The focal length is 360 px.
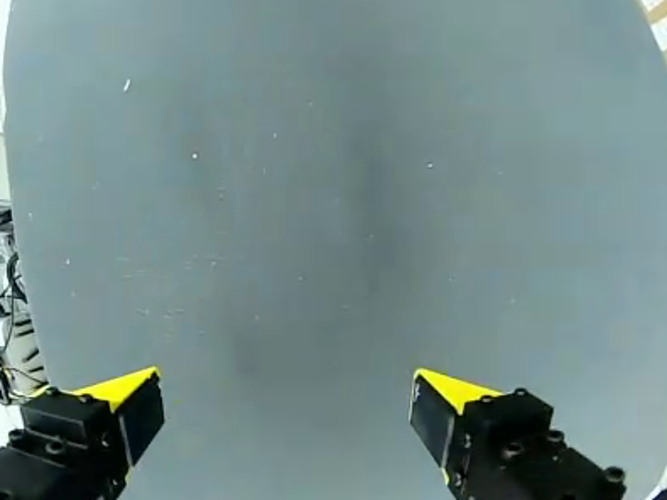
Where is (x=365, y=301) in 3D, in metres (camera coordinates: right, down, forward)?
(0.020, 0.032, 0.220)

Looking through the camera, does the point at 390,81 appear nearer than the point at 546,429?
No

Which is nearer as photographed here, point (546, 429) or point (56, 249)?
point (546, 429)

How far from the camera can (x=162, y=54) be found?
0.199 metres

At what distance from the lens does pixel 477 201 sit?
8.68 inches

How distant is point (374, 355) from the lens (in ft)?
0.730

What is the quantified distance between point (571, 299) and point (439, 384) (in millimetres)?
210

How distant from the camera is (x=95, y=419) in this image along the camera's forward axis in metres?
0.056

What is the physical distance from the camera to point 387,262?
219 millimetres

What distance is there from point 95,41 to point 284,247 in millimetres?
222

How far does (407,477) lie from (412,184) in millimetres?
216

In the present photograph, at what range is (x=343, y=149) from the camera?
8.37 inches

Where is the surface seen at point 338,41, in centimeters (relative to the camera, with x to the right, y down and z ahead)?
(0.8, -13.8, 20.8)

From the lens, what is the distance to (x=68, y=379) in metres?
0.209

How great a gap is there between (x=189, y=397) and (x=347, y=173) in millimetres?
184

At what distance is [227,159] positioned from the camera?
0.208 metres

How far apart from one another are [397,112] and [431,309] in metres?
0.128

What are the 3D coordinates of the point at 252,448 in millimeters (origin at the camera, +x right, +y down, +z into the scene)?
(-53, 143, 222)

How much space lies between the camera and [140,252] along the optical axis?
20.8cm

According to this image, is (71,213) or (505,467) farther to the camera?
(71,213)

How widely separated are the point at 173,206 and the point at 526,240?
240mm
